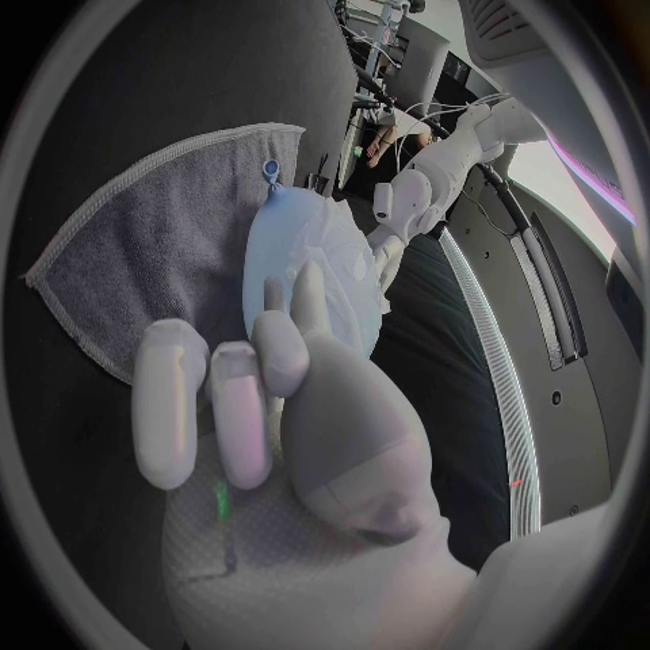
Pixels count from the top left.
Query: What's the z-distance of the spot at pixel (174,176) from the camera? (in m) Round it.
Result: 0.08 metres
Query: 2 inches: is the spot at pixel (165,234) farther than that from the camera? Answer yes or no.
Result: yes
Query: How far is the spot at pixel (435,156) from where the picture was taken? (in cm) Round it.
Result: 29 centimetres
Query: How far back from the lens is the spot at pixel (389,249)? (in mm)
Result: 306 millimetres
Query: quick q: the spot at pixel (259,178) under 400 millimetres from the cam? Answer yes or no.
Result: yes
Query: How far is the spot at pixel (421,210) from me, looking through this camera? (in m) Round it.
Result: 0.28 metres
